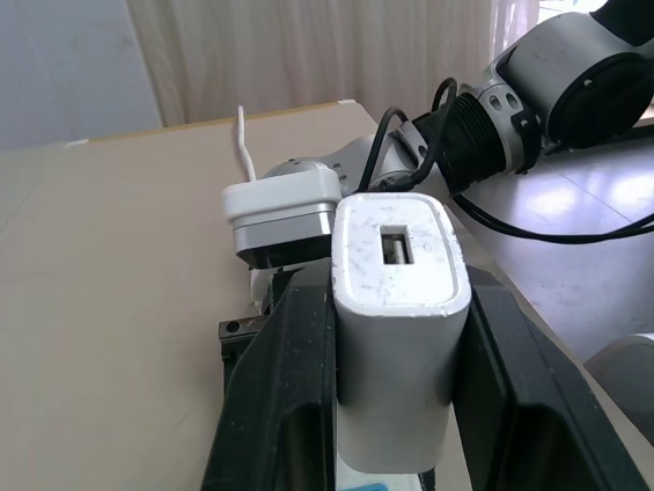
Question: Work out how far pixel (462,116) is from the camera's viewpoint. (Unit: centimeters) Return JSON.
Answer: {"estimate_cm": 27.7}

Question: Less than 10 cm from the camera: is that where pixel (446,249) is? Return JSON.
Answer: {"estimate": true}

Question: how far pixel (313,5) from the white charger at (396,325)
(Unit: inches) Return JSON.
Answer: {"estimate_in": 48.6}

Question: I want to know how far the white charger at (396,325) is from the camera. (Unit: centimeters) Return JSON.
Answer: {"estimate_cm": 7.2}

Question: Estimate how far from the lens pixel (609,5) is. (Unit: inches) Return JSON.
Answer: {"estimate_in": 10.2}

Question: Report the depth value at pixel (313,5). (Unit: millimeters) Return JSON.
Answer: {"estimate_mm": 1139}

